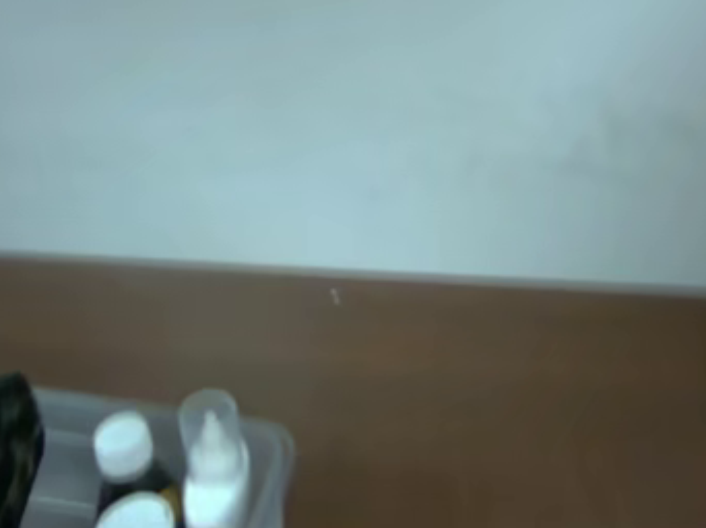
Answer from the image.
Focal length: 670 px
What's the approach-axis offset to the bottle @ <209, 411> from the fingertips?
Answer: 0.196 metres.
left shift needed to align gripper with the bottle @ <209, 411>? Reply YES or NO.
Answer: YES.
